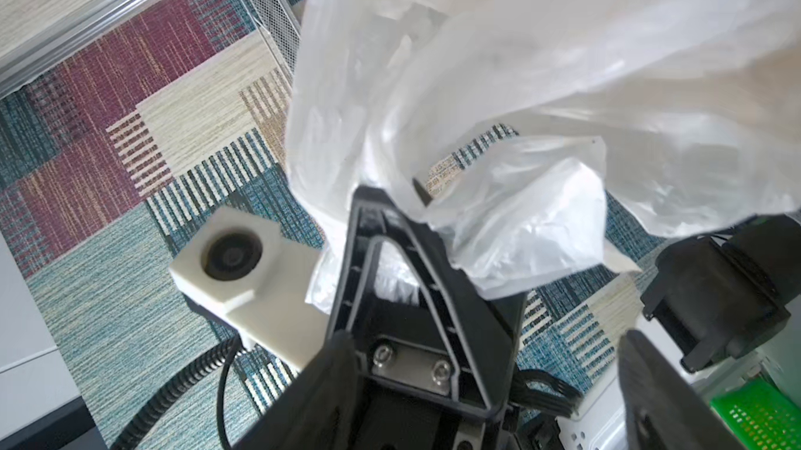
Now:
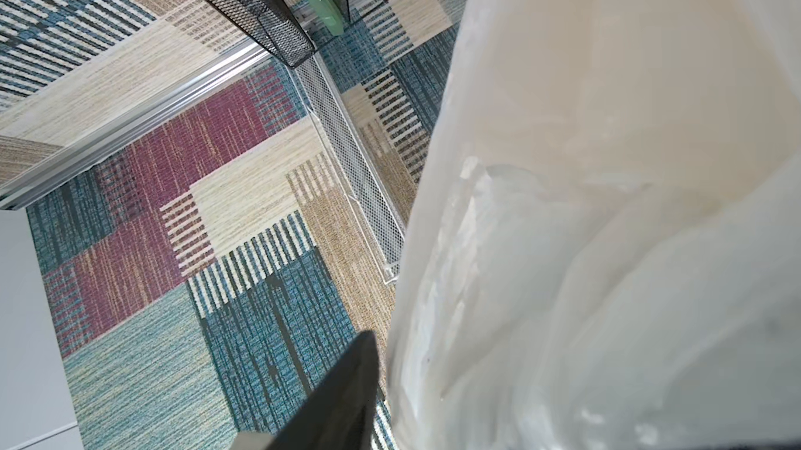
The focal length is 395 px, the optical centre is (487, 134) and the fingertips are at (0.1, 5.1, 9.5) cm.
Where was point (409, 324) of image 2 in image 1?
[307, 121]
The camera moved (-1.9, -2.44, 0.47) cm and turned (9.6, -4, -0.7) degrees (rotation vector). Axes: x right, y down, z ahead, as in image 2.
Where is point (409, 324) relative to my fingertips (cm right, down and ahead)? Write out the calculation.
Same point in image 1: (307, 121)
Lens distortion: small, but non-square pixels can throw off triangulation
Estimated depth ≈ 9.2 cm
Right of the camera ≈ -1.8 cm
Down from the camera ≈ 4.1 cm
Offset = (right, down, depth) - fingertips = (-1.8, 4.1, 9.2) - (0.1, 5.1, 9.5) = (-1.9, -1.0, -0.3) cm
Between the fingers? yes
